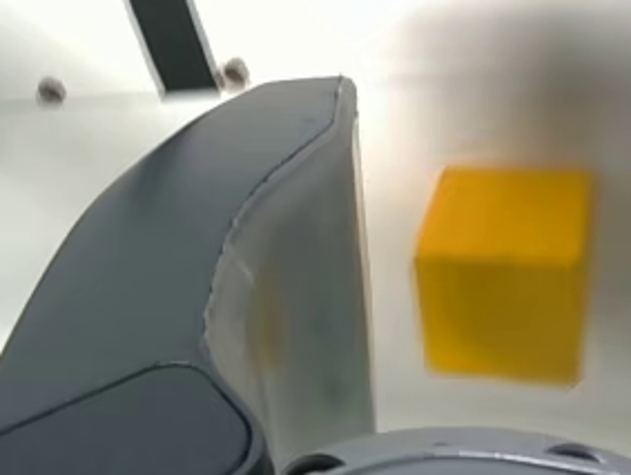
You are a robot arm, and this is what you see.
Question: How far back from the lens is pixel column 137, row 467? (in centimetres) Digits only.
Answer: 7.0

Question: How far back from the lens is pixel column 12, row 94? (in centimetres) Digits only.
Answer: 27.5

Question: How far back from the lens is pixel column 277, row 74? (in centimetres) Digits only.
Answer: 23.9

